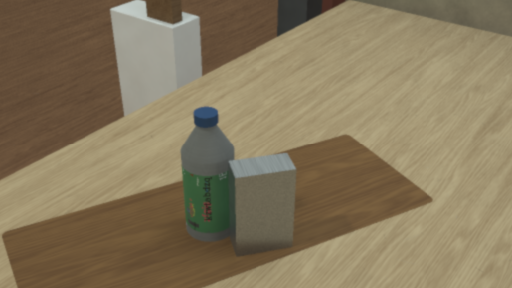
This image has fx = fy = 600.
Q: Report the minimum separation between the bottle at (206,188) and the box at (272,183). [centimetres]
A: 0.5 cm
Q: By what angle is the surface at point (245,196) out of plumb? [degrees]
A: 0 deg
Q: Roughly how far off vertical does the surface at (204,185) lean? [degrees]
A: 0 deg
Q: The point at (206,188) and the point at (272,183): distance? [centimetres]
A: 8.8 cm
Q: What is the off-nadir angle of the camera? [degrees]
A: 59 deg
